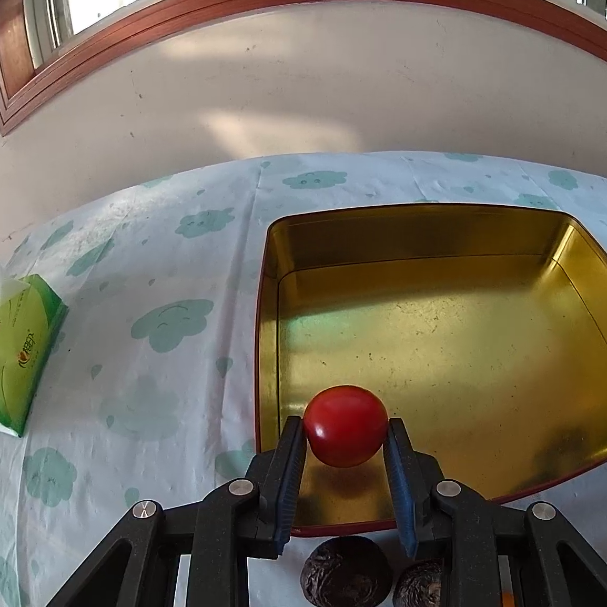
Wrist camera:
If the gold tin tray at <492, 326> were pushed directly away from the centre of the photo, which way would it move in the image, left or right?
right
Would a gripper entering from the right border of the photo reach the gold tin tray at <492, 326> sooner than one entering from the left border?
yes
